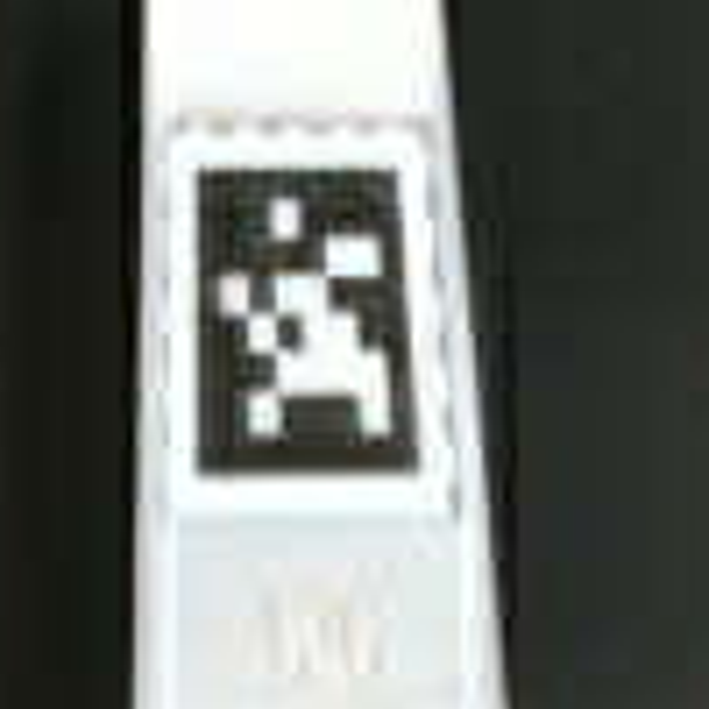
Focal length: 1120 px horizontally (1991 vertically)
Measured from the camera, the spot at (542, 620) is 13 cm away.
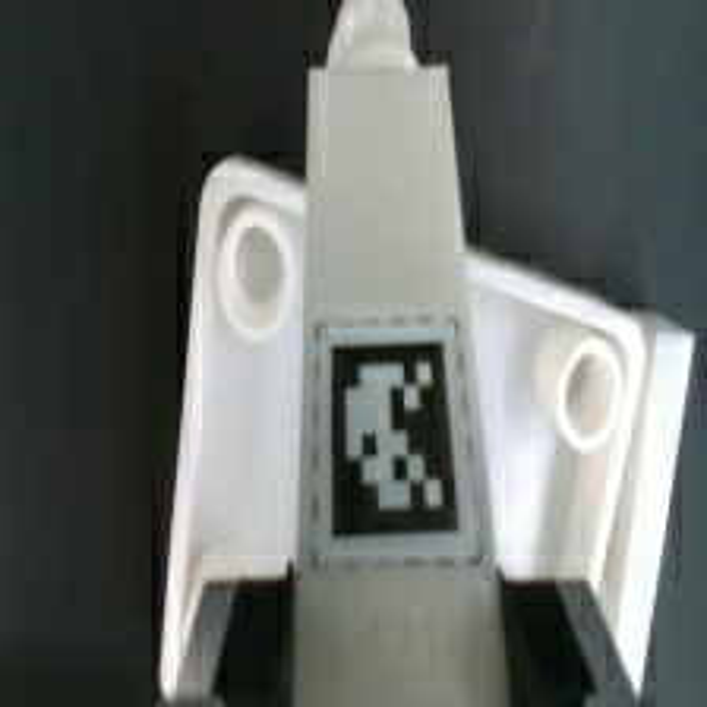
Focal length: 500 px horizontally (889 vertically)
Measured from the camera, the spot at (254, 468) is 26 cm away.
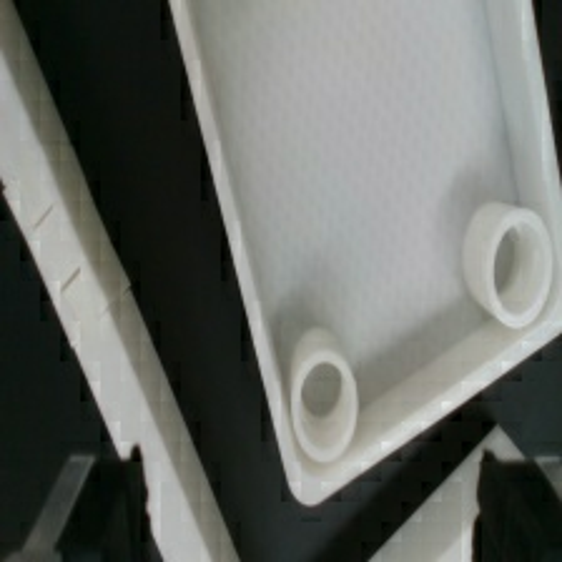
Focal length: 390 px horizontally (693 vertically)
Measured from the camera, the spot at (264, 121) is 21 cm away.
